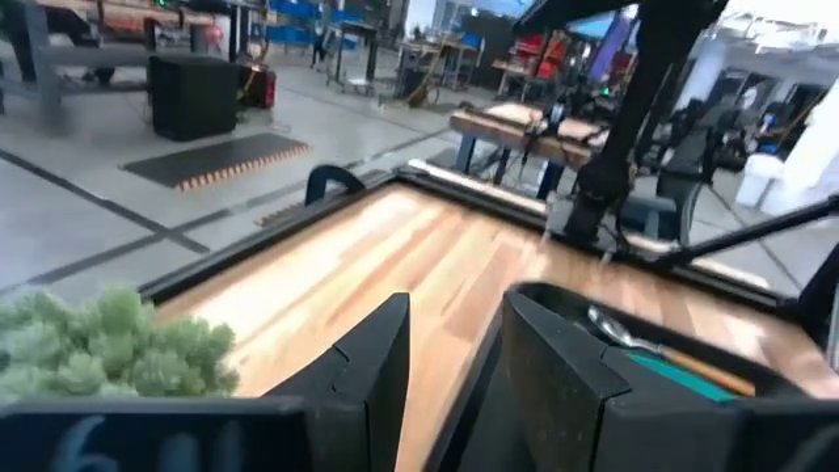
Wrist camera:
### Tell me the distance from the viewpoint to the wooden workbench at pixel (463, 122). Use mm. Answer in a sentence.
The camera is separated from the wooden workbench at pixel (463, 122) by 1828 millimeters.

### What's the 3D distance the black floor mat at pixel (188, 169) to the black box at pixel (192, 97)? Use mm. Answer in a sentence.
In the real scene, the black floor mat at pixel (188, 169) and the black box at pixel (192, 97) are separated by 716 millimeters, point to point.

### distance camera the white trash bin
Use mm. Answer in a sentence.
The white trash bin sits 4914 millimeters from the camera.

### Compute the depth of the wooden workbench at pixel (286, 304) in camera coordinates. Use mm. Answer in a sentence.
The distance from the camera to the wooden workbench at pixel (286, 304) is 449 millimeters.

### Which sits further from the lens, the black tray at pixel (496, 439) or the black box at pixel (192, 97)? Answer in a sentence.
Out of the black box at pixel (192, 97) and the black tray at pixel (496, 439), the one further from the camera is the black box.

